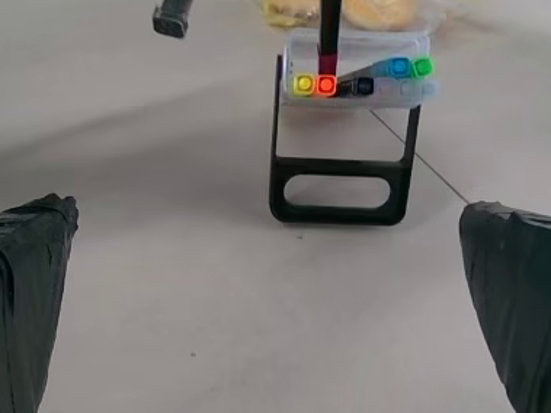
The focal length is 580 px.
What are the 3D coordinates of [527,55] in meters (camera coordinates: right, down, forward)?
(0.204, -0.124, 0.487)

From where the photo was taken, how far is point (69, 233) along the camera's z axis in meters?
0.097

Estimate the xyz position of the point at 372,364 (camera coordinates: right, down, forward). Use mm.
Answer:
(44, 72, 272)

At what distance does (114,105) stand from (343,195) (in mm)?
170

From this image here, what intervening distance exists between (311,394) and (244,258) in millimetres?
80

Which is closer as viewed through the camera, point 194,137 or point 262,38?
point 194,137

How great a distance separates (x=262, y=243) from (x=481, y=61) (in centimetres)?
27.2

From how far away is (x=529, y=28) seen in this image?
1.716ft

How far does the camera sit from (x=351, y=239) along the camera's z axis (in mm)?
325

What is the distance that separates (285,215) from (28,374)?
0.252m

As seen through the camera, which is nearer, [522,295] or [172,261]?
[522,295]

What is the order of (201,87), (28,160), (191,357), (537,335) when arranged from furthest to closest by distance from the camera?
(201,87), (28,160), (191,357), (537,335)

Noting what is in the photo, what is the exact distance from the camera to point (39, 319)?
0.082 metres

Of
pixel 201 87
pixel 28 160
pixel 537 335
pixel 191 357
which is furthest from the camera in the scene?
pixel 201 87

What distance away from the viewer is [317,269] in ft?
1.009

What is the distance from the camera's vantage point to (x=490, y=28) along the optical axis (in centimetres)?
51.6

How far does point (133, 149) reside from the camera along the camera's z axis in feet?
1.177

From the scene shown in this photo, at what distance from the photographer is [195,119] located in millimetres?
385

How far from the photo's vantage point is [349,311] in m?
0.292

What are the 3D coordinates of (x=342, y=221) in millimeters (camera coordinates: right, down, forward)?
(37, 8, 330)

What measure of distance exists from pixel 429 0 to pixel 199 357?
372 mm

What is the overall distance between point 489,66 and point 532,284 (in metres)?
0.428

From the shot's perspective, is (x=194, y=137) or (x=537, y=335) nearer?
(x=537, y=335)
